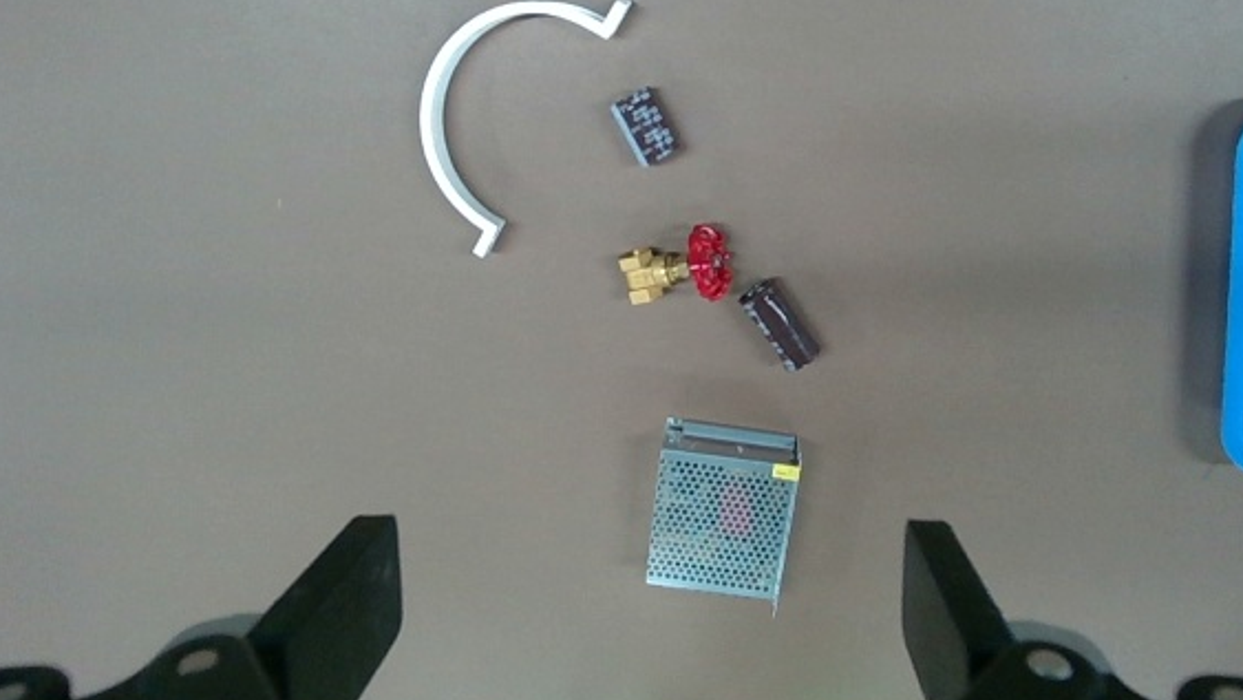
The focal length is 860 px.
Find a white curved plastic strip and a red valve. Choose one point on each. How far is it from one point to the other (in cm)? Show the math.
White curved plastic strip: pixel (601, 25), depth: about 54.8 cm
Red valve: pixel (709, 257), depth: about 56.3 cm
Gap in the image plane: about 16.4 cm
Depth gap = 56.3 - 54.8 = 1.5 cm
Straight-line distance = sqrt(gap in the image plane^2 + depth gap^2) = sqrt(16.4^2 + 1.5^2) = 16.5 cm
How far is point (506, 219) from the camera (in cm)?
60.6
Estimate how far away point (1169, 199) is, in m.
0.583
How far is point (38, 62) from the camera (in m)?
0.593
